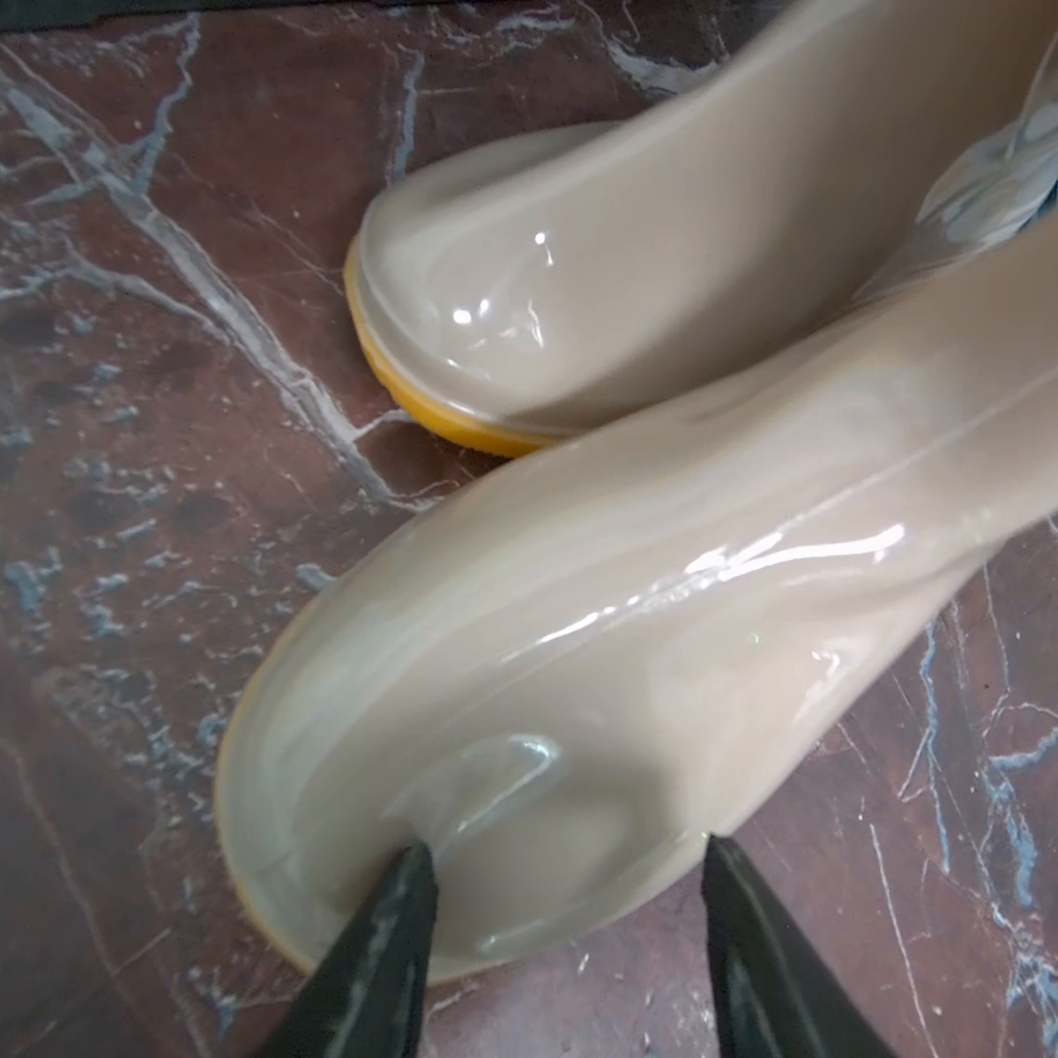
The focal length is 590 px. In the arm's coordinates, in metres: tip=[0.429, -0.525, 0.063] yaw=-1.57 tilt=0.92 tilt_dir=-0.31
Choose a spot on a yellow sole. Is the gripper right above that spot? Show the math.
Yellow sole: at (446, 420)
Going straight down, the gripper lands at: (494, 842)
Offset right in the image ~ -0.022 m
Offset up in the image ~ 0.082 m
Image right, in the arm's axes = (cos(yaw), sin(yaw)) = (cos(-1.57), sin(-1.57)) = (0.001, -1.000)
Image up, in the arm's axes = (-sin(yaw), cos(yaw)) = (1.000, 0.001)
Move = offset right * image right + offset up * image up = -0.022 * (0.001, -1.000) + 0.082 * (1.000, 0.001) = (0.082, 0.022) m
New position = tip + move = (0.429, -0.525) + (0.082, 0.022) = (0.511, -0.503) m
Length of the move = sqrt(0.082**2 + 0.022**2) = 0.085 m
Lined up (within 0.02 m)? 0.085 >= 0.02, so no
